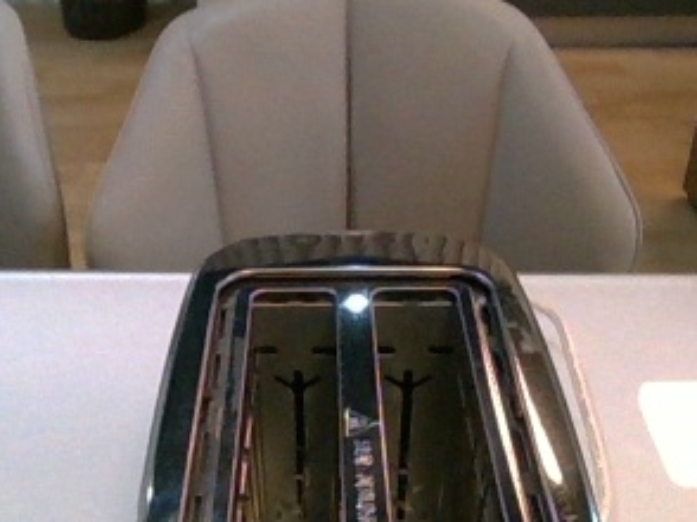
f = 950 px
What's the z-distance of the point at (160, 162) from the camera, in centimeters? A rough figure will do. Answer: about 85 cm
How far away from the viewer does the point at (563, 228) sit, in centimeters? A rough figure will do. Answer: about 88 cm
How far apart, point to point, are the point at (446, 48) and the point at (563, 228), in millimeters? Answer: about 199 mm
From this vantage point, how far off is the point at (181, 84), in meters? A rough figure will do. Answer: about 0.87 m
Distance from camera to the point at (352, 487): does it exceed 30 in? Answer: no
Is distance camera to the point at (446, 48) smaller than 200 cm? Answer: yes
